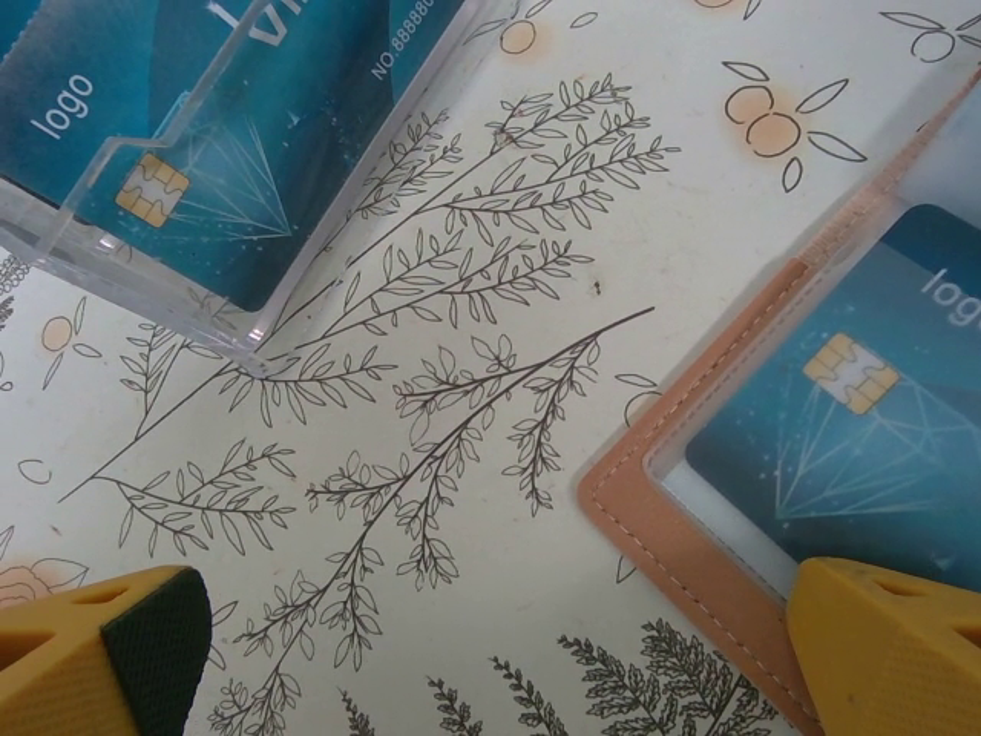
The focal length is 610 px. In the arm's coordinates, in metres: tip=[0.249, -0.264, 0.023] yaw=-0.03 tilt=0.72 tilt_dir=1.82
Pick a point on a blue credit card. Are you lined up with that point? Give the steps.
Blue credit card: at (846, 448)
Spot straight below the gripper: (519, 581)
Offset right in the image ≈ 0.054 m
Offset up in the image ≈ 0.021 m
Image right, in the arm's axes = (cos(yaw), sin(yaw)) = (cos(-0.03), sin(-0.03)) = (1.000, -0.030)
Image up, in the arm's axes = (-sin(yaw), cos(yaw)) = (0.030, 1.000)
Move = offset right × image right + offset up × image up = 0.054 × (1.000, -0.030) + 0.021 × (0.030, 1.000) = (0.055, 0.019) m
Target = tip + move = (0.249, -0.264) + (0.055, 0.019) = (0.304, -0.245) m
Length of the move = √(0.055² + 0.019²) = 0.058 m
Lined up (within 0.02 m)? 0.058 ≥ 0.02, so no
